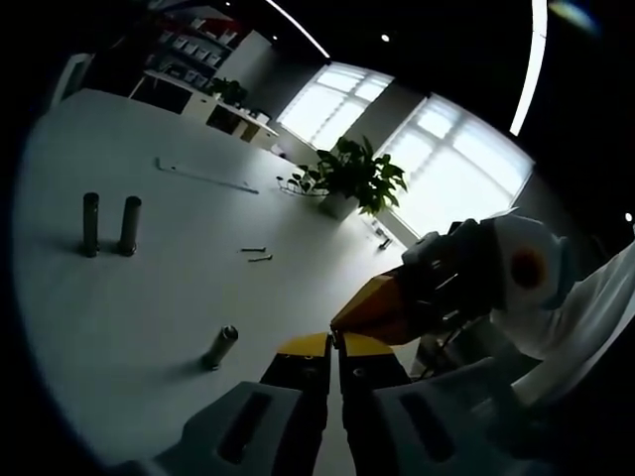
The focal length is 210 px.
the leafy plant near [346, 177] behind the spot at pixel [154, 270] (depth):
63.5 centimeters
depth to the spot at pixel [220, 346]:
12.8 centimeters
viewer distance to the spot at pixel [208, 144]:
57.6 centimeters
depth of the spot at pixel [452, 218]:
215.3 centimeters
